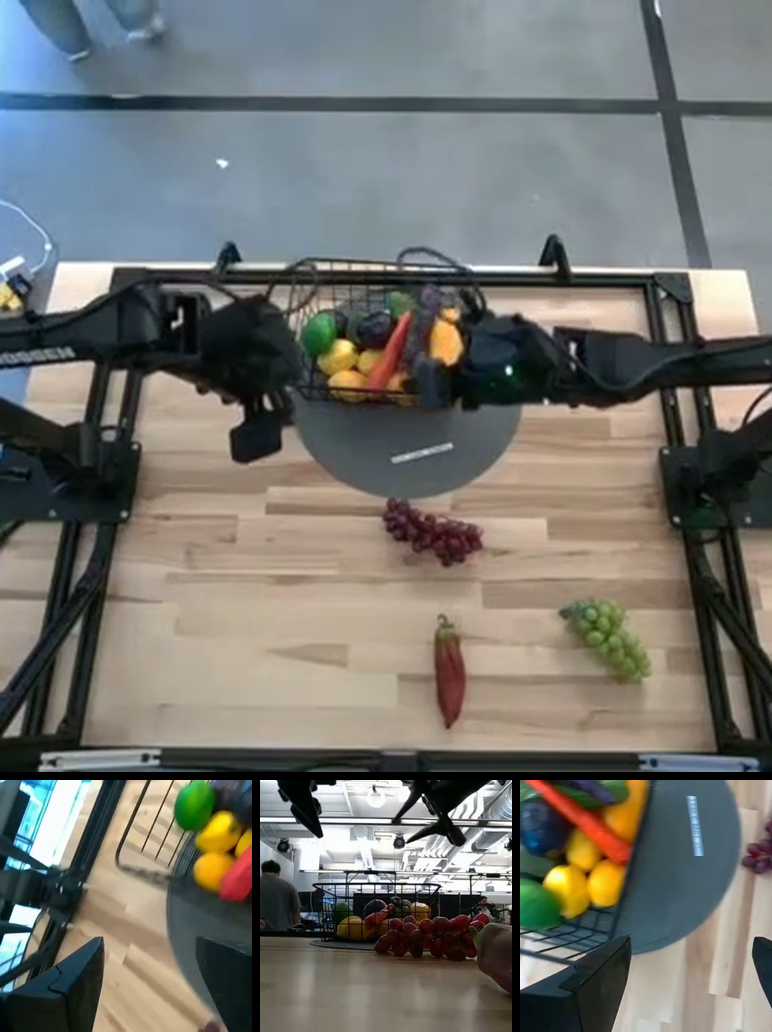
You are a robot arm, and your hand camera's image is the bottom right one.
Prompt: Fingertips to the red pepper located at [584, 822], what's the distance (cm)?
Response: 22.9 centimeters

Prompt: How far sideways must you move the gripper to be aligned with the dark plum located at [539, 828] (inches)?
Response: left by 6.3 inches

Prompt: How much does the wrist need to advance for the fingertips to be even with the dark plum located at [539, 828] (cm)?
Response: 16.2 centimeters

